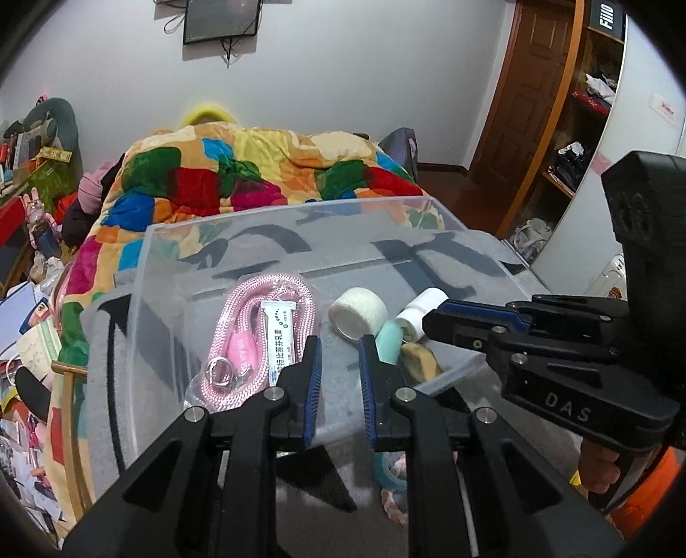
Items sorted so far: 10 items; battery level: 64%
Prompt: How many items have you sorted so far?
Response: I have sorted 10 items so far.

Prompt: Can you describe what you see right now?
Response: A gripper is held over a clear plastic bin with a pink rope and a few small items in it, in a cluttered bedroom with a colourful patchwork blanket on the bed.

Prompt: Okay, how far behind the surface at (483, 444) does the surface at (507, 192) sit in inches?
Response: Roughly 68 inches farther from the camera.

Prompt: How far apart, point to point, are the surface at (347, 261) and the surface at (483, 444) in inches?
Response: It comes to 9 inches.

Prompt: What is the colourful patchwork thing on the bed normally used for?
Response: Keeping warm in bed.

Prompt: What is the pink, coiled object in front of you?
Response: It is a braided pink rope, coiled up in clear packaging.

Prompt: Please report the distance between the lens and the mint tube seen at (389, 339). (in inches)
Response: 7 inches, roughly.

